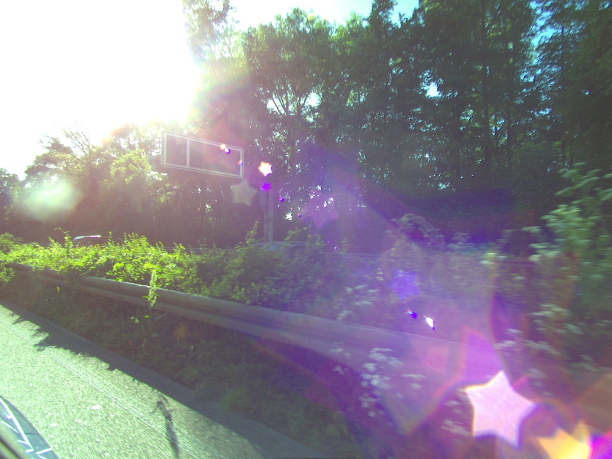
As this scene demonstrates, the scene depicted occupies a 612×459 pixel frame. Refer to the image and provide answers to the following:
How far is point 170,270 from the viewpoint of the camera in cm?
644

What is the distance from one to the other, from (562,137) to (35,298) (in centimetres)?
3051

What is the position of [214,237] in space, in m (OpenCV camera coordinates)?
(-7.83, 0.67, 33.05)

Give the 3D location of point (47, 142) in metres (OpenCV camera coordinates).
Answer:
(-39.02, -12.82, 58.68)

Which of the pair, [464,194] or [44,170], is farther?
[44,170]

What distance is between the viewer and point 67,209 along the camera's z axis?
196ft

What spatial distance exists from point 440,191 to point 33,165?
77582 millimetres

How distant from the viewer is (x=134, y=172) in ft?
158

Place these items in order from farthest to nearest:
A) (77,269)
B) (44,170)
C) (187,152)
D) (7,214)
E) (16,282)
(7,214)
(44,170)
(187,152)
(16,282)
(77,269)

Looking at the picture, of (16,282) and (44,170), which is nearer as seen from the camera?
(16,282)

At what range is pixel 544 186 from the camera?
16.4 meters

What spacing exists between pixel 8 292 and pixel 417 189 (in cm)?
1823

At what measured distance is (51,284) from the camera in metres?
8.98

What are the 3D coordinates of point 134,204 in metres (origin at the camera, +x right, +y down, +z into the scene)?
(-19.02, -2.71, 42.80)

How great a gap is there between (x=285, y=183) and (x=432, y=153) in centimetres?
1075

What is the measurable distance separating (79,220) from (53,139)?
51.5 ft

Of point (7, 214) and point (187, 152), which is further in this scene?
point (7, 214)

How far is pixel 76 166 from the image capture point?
6124cm

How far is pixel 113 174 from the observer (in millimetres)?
50538

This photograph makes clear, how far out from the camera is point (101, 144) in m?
65.8

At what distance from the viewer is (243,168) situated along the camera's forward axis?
24.6 meters

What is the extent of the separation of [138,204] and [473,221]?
34753mm

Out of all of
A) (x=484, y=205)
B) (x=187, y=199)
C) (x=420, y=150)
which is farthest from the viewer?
(x=187, y=199)
